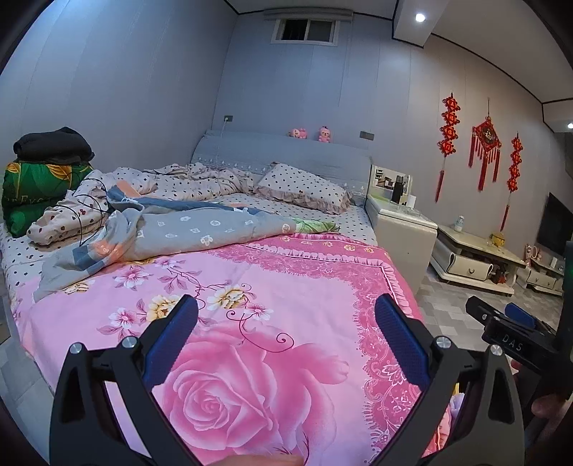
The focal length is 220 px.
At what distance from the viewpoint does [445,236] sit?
1903 mm

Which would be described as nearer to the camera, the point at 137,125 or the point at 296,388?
the point at 296,388

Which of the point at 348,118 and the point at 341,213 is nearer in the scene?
the point at 341,213

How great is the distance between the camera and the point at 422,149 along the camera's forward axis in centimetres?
206.7

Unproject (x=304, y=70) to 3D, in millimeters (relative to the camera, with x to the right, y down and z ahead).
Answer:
(209, -1963, 2133)

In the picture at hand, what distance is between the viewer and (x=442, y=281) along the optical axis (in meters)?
1.801

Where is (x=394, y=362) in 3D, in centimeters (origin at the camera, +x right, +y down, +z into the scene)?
(19.9, 24.0, 32.2)

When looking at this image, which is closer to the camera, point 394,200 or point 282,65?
point 394,200

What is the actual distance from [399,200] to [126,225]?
2.128m

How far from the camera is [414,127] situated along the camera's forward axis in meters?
2.019

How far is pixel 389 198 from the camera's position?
6.635 ft

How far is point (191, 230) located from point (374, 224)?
3.690 feet

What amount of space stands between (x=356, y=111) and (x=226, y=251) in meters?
2.260

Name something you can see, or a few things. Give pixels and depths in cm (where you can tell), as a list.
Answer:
- pink floral quilt (287, 287): 57.0 cm
- black cable (101, 210)
- polka-dot duvet (201, 179): 172.7 cm
- bed (358, 219): 155.7 cm
- grey headboard (279, 151): 223.4 cm
- polka-dot pillow (304, 186): 182.9 cm

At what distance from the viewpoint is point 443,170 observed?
2.055 metres

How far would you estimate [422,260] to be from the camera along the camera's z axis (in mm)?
1295

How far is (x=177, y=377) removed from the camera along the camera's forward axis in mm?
247

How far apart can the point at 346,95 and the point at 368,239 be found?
1.897 meters
